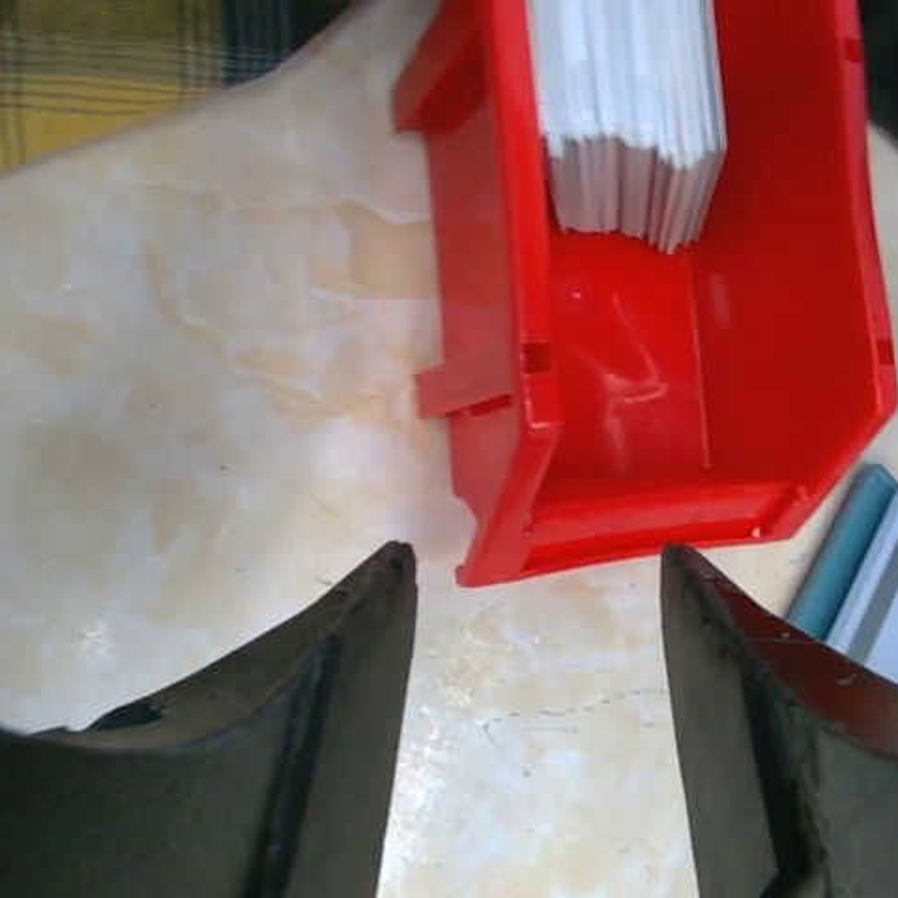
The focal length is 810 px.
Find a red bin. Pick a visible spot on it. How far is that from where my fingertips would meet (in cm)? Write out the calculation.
Where the fingertips would meet: pixel (533, 554), depth ≈ 14.9 cm
Red bin: pixel (661, 388), depth ≈ 28.8 cm
Ahead = object depth - fingertip depth = 28.8 - 14.9 = 13.9 cm
Right of the fingertips ≈ 4.5 cm
Down from the fingertips ≈ -4.1 cm
Distance = √(ahead² + right² + down²) = √(13.9² + 4.5² + (-4.1)²) = 15.2 cm
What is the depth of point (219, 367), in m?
0.225
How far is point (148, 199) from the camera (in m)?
0.220
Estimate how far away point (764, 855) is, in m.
0.081
